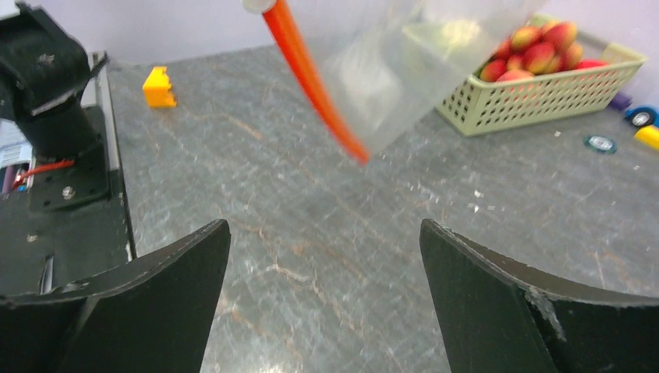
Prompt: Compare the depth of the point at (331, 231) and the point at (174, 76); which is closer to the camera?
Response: The point at (331, 231).

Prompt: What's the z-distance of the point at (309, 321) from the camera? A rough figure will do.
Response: Approx. 269 mm.

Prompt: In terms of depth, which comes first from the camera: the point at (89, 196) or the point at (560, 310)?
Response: The point at (560, 310).

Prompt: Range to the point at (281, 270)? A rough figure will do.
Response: Approx. 301 mm.

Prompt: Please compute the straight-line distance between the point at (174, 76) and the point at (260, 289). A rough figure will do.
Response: Approx. 434 mm.

